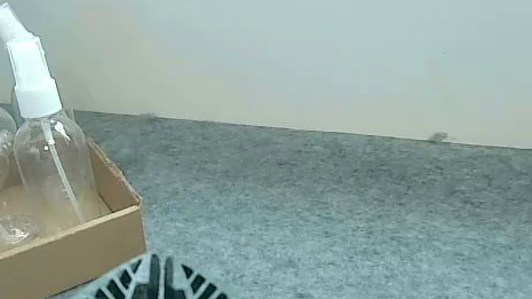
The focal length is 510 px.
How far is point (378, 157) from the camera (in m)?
0.416
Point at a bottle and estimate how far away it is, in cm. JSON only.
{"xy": [52, 150], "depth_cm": 29.5}
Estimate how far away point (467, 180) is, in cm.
37.8
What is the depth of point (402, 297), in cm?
28.6
